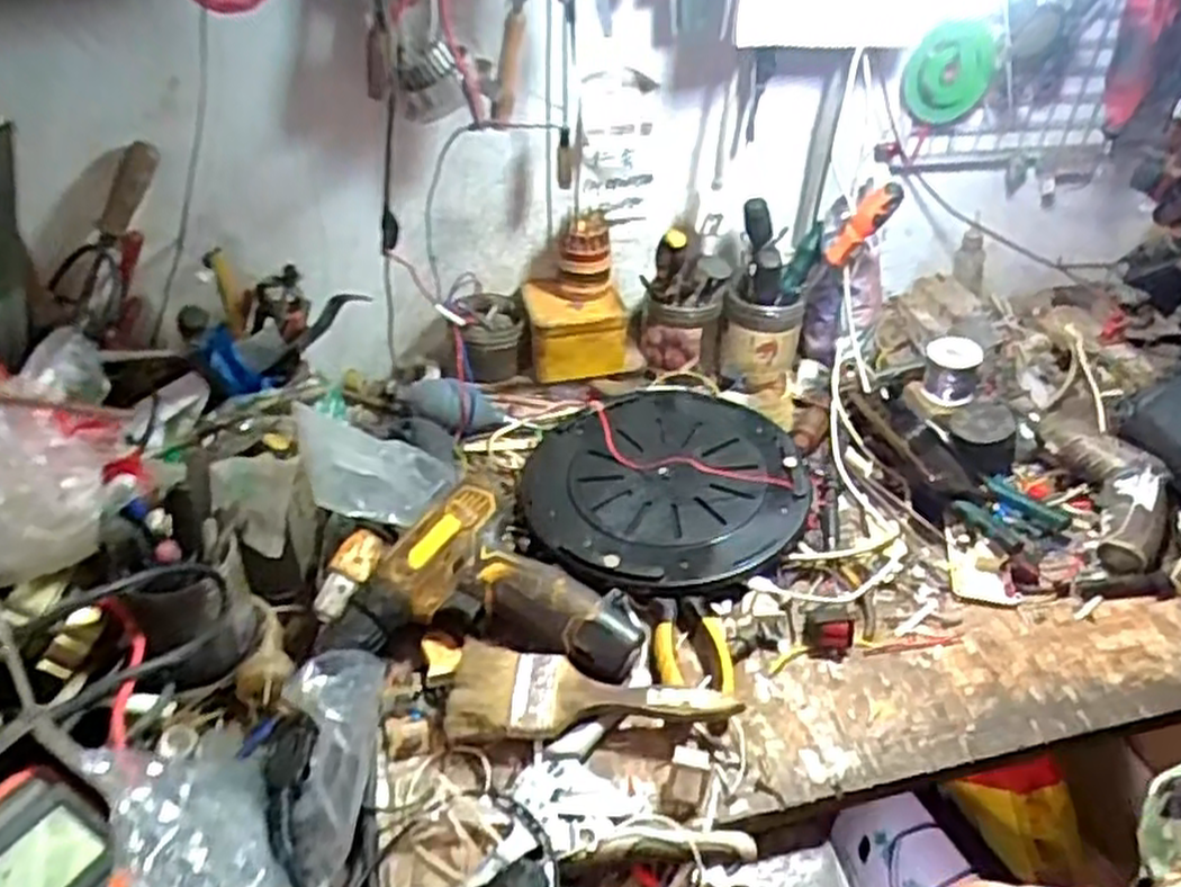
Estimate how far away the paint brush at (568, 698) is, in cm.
60.2
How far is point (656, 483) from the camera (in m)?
0.763
